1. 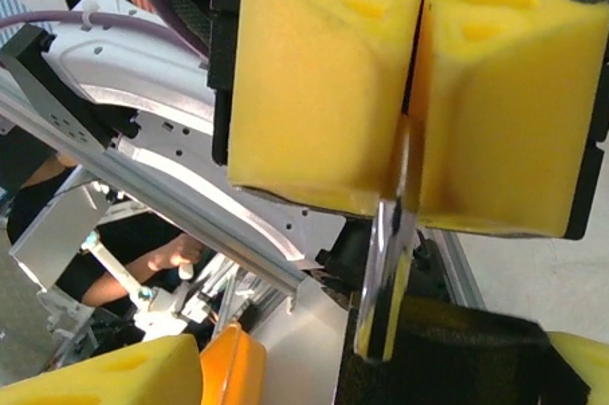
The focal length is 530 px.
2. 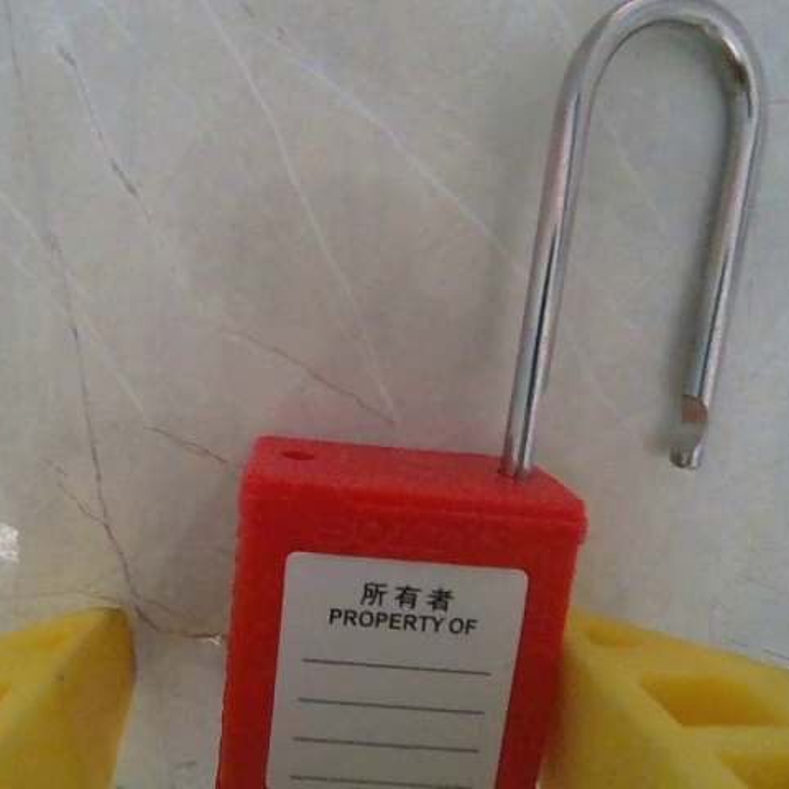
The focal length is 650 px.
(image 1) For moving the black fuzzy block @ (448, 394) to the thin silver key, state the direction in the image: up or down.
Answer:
Up
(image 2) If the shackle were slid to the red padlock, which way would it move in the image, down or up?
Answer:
Down
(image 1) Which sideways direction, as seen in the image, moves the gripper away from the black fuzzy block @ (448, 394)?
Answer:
Left
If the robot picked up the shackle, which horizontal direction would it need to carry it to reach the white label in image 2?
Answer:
Left
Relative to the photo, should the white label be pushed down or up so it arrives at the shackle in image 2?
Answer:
Up
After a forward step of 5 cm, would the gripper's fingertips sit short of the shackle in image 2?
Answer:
No
